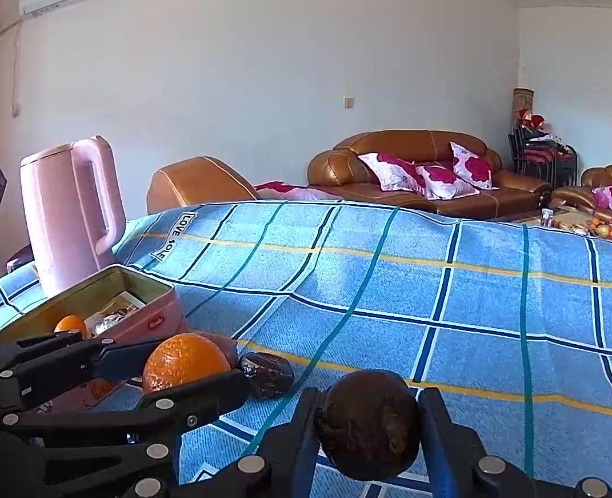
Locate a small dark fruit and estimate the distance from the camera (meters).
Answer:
(268, 373), 0.208 meters

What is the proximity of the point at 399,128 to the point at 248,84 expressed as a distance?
4.550ft

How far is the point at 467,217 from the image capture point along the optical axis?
7.301ft

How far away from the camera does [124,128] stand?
199.9 cm

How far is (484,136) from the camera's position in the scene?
338.3 cm

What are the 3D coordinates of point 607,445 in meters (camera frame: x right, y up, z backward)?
(0.176, -0.111, -0.124)

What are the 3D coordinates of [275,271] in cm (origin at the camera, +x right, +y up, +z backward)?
(-3.4, -2.5, -39.3)

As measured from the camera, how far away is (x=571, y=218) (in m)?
1.574

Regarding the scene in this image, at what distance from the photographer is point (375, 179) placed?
2.346 meters

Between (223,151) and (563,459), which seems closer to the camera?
(563,459)

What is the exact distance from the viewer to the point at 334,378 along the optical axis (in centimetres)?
23.1

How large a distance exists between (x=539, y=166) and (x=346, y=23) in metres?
2.353

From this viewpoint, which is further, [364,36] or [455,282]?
[364,36]

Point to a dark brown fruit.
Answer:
[370,431]

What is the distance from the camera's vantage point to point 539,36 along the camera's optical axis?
300.1cm

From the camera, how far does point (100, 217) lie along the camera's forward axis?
1.556ft

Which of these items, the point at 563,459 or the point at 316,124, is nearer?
the point at 563,459

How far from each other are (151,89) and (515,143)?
3491 millimetres

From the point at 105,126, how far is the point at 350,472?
245.6 centimetres

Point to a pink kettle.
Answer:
(70, 210)
